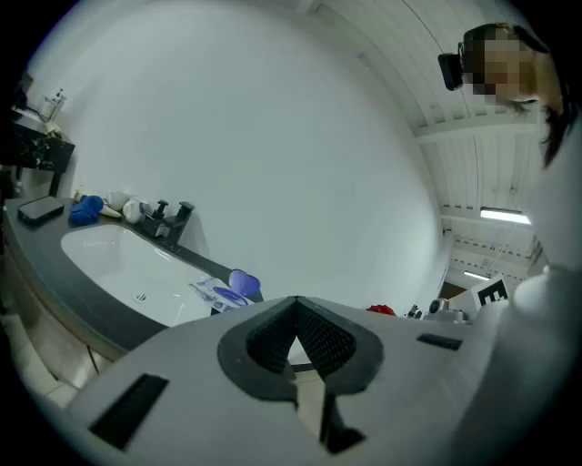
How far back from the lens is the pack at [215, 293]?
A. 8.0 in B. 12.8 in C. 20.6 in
B

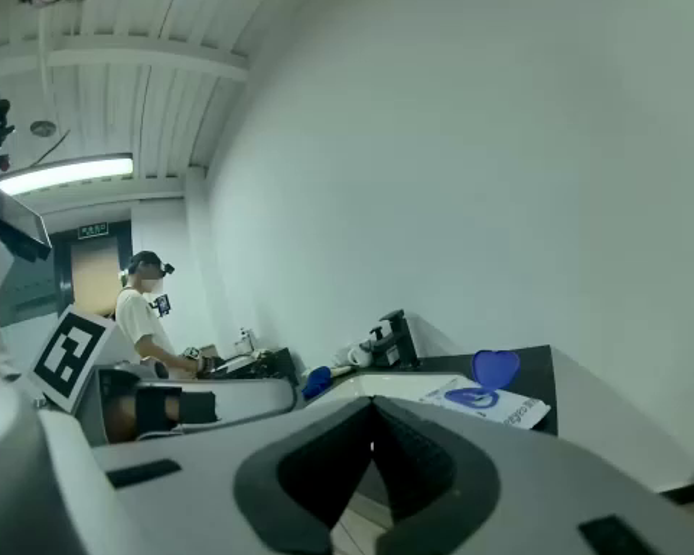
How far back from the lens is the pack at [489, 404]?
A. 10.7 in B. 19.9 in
A

